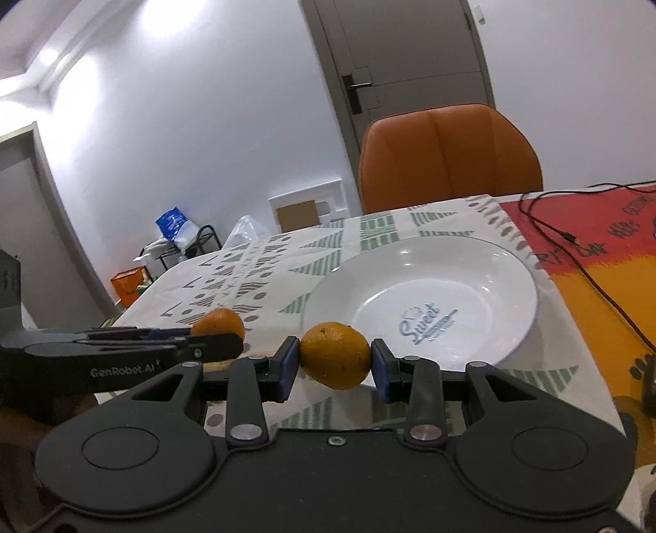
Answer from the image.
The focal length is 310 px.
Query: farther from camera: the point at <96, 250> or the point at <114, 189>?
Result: The point at <96, 250>.
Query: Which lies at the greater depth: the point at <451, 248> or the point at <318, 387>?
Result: The point at <451, 248>.
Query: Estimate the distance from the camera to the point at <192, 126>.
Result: 1.60 m.
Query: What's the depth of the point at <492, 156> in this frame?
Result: 0.67 m.
